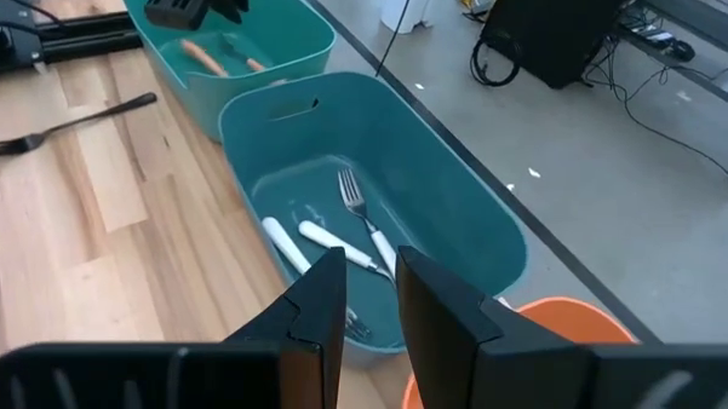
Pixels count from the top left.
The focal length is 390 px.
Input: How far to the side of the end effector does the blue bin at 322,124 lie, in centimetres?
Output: 2.8 cm left.
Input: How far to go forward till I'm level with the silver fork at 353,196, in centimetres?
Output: 33.9 cm.
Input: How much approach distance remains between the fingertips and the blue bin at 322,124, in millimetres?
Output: 361 mm.
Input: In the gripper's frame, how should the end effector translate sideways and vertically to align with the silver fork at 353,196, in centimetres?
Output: 0.8 cm right, 11.2 cm down.
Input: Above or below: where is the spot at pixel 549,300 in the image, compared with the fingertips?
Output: Below.
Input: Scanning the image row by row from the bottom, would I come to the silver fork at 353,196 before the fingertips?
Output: No.
